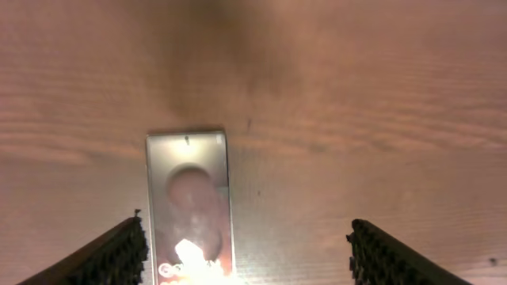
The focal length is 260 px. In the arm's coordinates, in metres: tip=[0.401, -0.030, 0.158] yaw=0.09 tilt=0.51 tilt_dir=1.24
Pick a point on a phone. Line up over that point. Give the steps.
Phone: at (191, 220)
Where the gripper would land: (216, 175)
Error right in the image ≈ -0.025 m
Error up in the image ≈ -0.045 m
Image right, in the arm's axes = (cos(yaw), sin(yaw)) = (cos(0.09), sin(0.09)) = (0.996, 0.090)
Image up, in the arm's axes = (-sin(yaw), cos(yaw)) = (-0.090, 0.996)
Move = error right × image right + error up × image up = -0.025 × (0.996, 0.090) + (-0.045) × (-0.090, 0.996) = (-0.021, -0.047) m
New position = tip + move = (0.401, -0.030) + (-0.021, -0.047) = (0.380, -0.077) m
Length of the move = √((-0.021)² + (-0.047)²) = 0.051 m
Lined up to begin with (within 0.02 m)? 0.051 ≥ 0.02, so no
